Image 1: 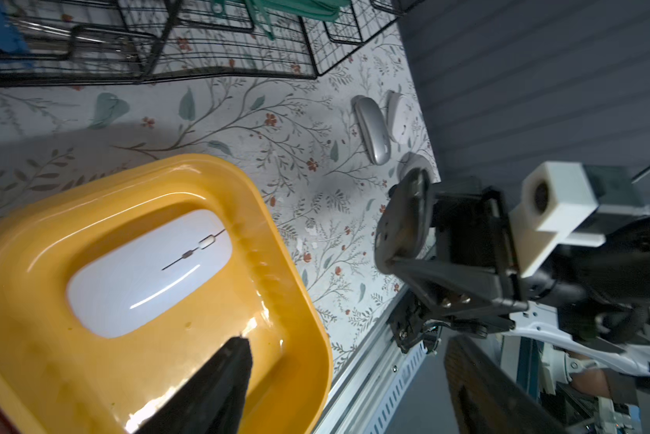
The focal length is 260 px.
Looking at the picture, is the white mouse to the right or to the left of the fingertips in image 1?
left

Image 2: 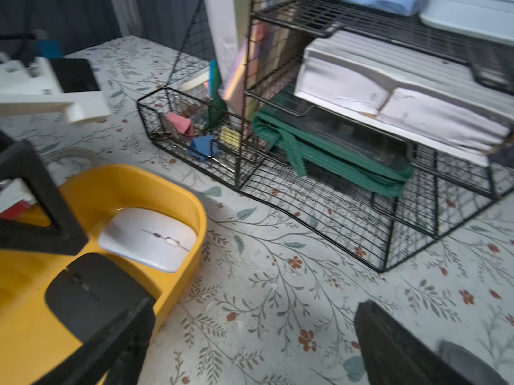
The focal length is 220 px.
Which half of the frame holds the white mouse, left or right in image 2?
left

